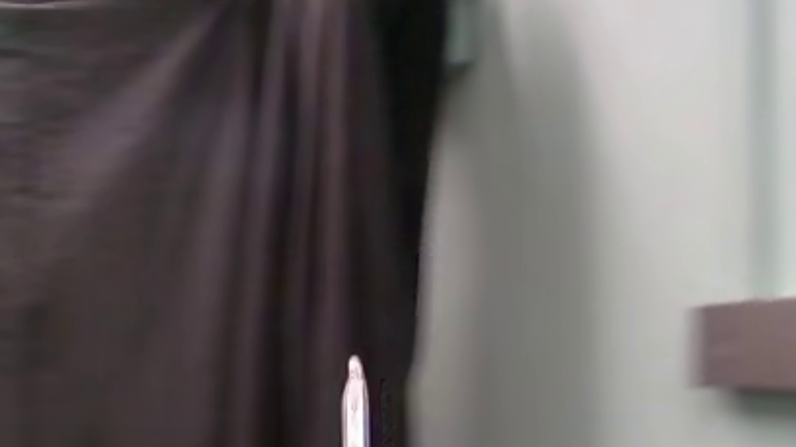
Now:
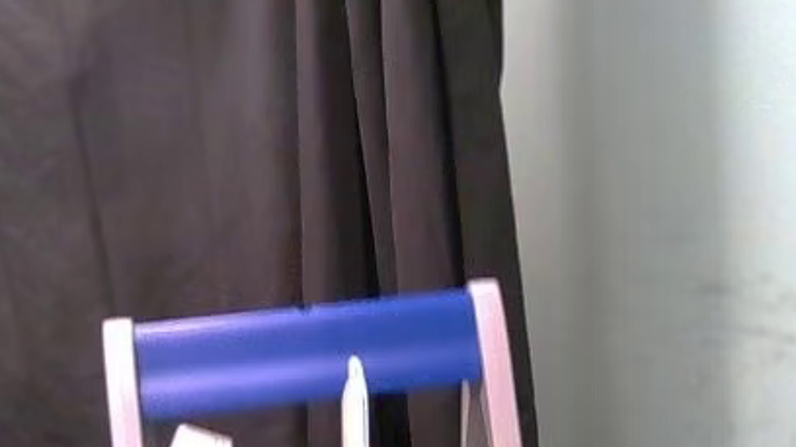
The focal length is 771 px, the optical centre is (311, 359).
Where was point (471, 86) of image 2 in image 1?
[388, 389]
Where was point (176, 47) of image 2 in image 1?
[132, 293]
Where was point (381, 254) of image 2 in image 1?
out of view
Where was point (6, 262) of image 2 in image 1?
out of view
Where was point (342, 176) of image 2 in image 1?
[268, 436]
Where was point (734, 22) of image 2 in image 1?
[607, 367]
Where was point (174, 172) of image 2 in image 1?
[113, 403]
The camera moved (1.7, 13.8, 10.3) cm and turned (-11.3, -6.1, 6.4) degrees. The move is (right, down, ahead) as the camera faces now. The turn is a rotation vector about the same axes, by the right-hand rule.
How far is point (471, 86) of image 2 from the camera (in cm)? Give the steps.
Same point in image 1: (388, 389)
Lens distortion: small
Without the rotation = (388, 389) rotated by (11.3, 6.1, -6.4) degrees = (468, 221)
Disparity in y = 221 - 86 = 135 px
Pixels from centre = 221 - 359 = -138 px
Depth = (focal length · move down - pixels from centre · move ahead) / disparity = (771 · 13.8 - (-138) · 10.3) / 135 = (10639.8 - (-1421.4)) / 135 = 12061.2 / 135 = 89.3 cm
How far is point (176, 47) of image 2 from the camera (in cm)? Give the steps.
Same point in image 1: (132, 293)
Lens distortion: small
Without the rotation = (132, 293) rotated by (11.3, 6.1, -6.4) degrees = (197, 155)
Disparity in y = 155 - 47 = 108 px
Pixels from centre = 155 - 359 = -204 px
Depth = (focal length · move down - pixels from centre · move ahead) / disparity = (771 · 13.8 - (-204) · 10.3) / 108 = (10639.8 - (-2101.2)) / 108 = 12741 / 108 = 118.0 cm
